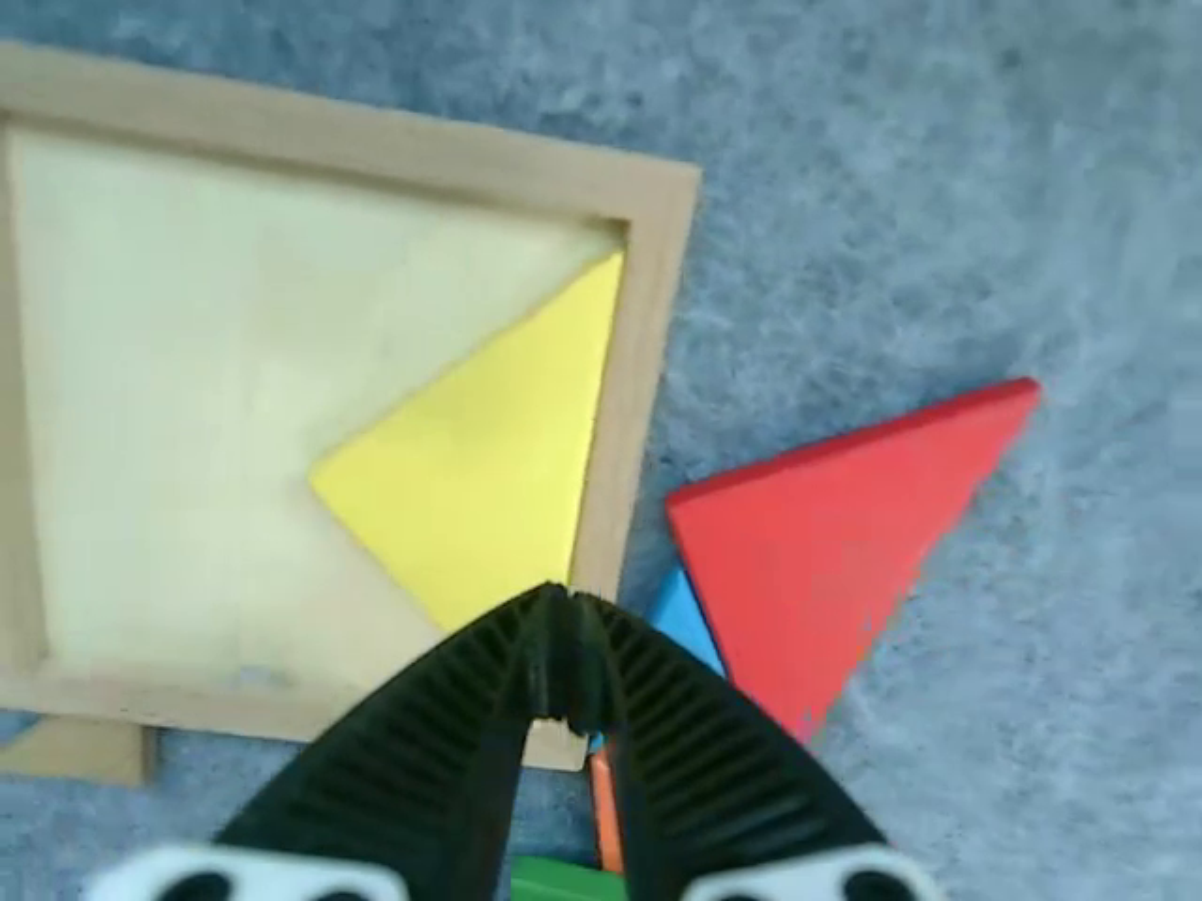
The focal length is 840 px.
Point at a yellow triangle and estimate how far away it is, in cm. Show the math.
Position in the image: (479, 460)
Edges: (459, 362), (575, 524)
Apparent size = √((575 − 459)² + (524 − 362)²) = 199 px
Actual size ≈ 3.7 cm
Distance = focal length × actual size ÷ apparent size = 840 × 3.7 ÷ 199 = 15.6 cm
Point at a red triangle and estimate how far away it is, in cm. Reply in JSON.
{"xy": [836, 535], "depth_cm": 15.7}
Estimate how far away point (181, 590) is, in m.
0.17
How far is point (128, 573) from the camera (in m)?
0.17
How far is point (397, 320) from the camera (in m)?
0.15
